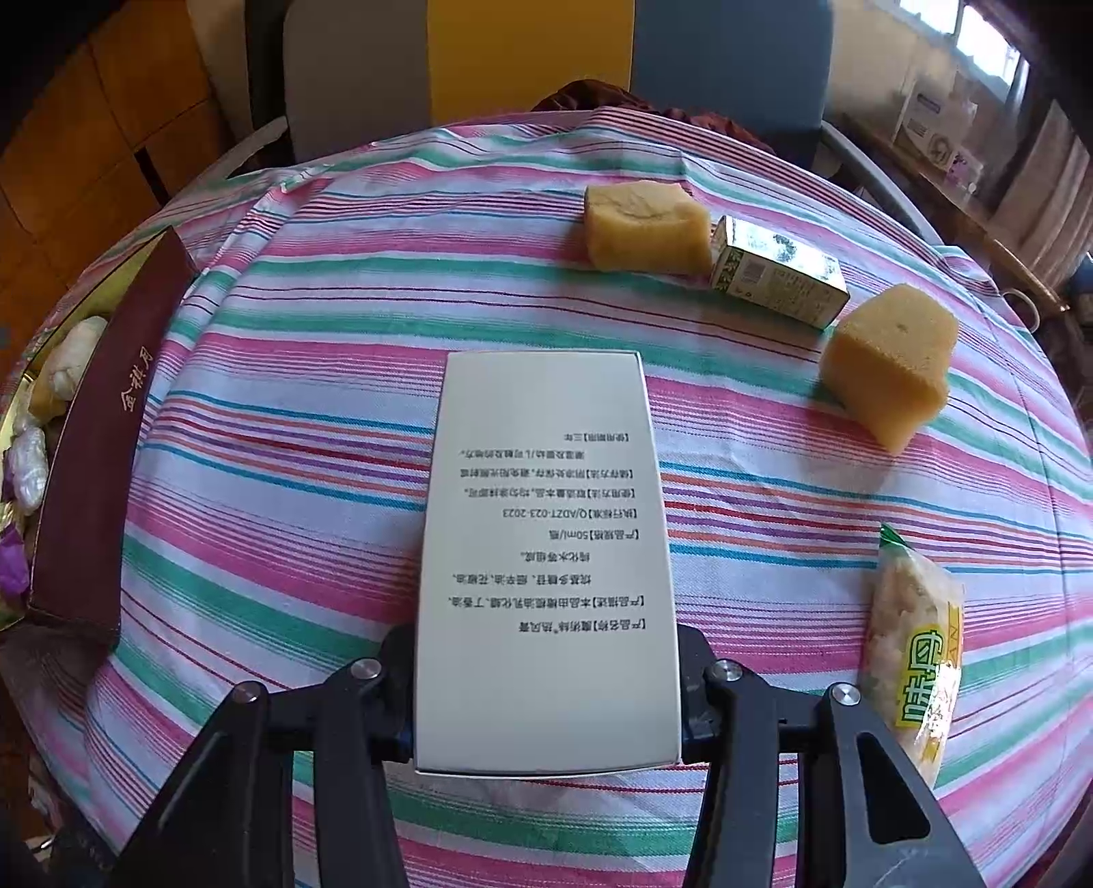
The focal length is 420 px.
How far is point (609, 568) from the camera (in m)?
0.080
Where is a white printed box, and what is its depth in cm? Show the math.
Pixel: (547, 567)
Opposite edges: (421, 563), (670, 563)
Apparent span = 670 - 421 = 249 px
Physical span ≈ 5.0 cm
Distance = focal length × physical span / apparent span = 420 × 5.0 / 249 = 8.4 cm
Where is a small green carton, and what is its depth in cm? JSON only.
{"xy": [779, 277], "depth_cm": 16.2}
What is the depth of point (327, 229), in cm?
21.3
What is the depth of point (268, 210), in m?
0.237
